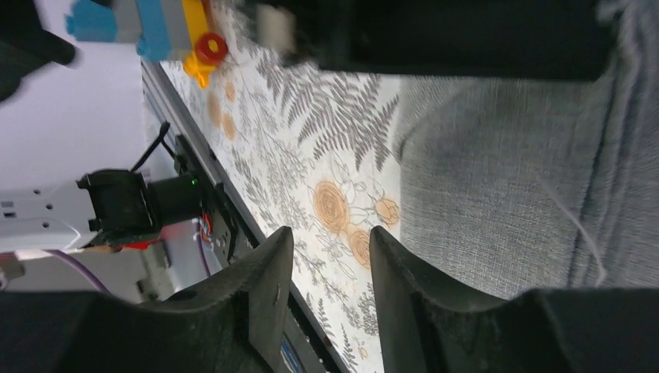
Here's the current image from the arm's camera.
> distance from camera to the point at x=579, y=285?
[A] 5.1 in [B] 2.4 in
A
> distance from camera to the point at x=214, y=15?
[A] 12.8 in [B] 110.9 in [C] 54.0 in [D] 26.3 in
A
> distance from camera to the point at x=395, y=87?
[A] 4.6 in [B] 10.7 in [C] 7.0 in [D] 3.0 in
C
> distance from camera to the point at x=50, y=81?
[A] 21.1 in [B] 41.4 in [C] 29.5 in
A
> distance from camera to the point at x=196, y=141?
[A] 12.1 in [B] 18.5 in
B
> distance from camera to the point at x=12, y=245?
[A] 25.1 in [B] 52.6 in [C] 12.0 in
C
